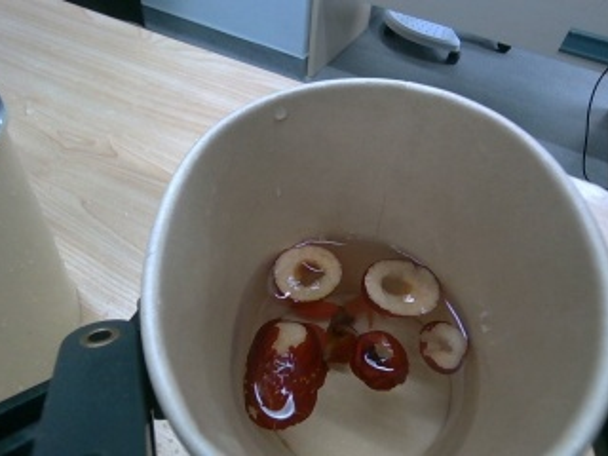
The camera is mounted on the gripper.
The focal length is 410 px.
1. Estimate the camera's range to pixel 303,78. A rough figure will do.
1.6 meters
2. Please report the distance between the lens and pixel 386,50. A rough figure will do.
1.8 meters
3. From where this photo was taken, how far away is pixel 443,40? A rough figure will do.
1.8 meters
